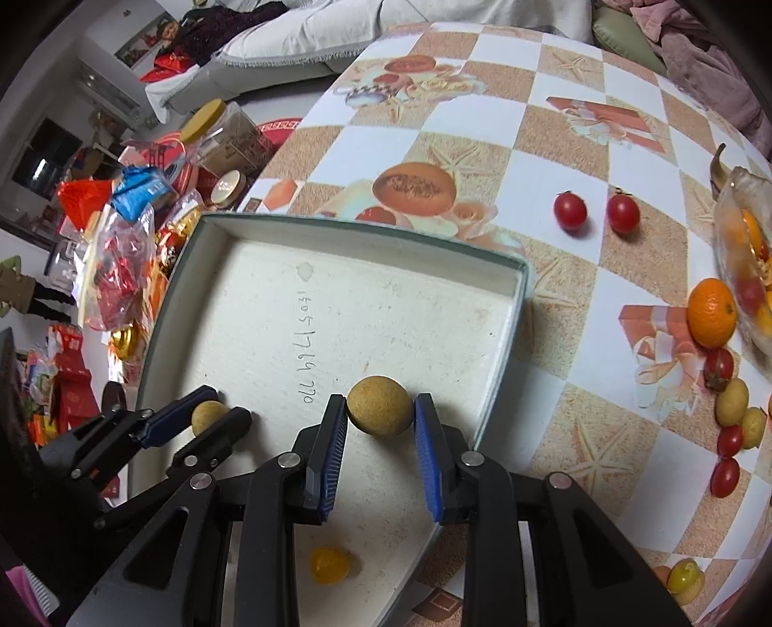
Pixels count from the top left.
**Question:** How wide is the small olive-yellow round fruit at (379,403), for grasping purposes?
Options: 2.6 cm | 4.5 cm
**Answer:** 2.6 cm

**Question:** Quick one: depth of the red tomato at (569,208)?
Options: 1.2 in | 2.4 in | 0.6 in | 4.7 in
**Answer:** 4.7 in

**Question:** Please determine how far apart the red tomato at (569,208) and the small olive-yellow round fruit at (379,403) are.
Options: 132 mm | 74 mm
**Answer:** 132 mm

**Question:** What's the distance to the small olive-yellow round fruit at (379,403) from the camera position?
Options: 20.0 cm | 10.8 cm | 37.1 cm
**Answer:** 10.8 cm

